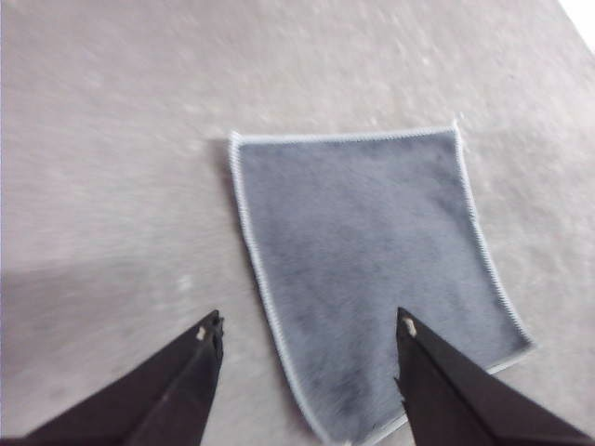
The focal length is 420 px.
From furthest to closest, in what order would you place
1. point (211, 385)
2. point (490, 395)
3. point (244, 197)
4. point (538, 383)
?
point (538, 383)
point (244, 197)
point (211, 385)
point (490, 395)

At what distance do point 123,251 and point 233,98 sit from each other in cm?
16.3

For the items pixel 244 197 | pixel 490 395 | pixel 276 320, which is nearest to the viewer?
pixel 490 395

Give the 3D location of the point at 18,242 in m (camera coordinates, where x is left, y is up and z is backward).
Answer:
(0.160, -0.011, -0.233)

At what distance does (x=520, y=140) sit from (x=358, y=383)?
44.0cm

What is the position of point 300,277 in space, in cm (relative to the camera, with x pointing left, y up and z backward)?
(0.6, -4.0, -31.1)

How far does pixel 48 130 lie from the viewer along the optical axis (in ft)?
0.88

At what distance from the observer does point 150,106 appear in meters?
0.31

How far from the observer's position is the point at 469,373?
0.291ft

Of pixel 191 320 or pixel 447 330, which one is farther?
pixel 447 330

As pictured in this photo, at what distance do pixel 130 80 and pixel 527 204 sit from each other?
45.3 centimetres

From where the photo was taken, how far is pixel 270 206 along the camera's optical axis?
12.81 inches

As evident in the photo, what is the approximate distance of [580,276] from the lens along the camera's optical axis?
1.671 feet

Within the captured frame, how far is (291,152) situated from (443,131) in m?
0.18

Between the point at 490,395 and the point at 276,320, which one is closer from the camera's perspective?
the point at 490,395

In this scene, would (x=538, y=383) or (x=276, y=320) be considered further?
(x=538, y=383)

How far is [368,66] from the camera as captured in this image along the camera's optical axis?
0.47m

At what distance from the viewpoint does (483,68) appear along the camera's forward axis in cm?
61.0

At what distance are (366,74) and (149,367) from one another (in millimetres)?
428

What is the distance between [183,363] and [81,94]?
262 mm

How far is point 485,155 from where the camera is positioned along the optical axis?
0.52 meters

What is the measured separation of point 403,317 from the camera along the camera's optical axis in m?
0.13

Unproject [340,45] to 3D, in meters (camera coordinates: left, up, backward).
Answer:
(-0.034, 0.193, -0.460)
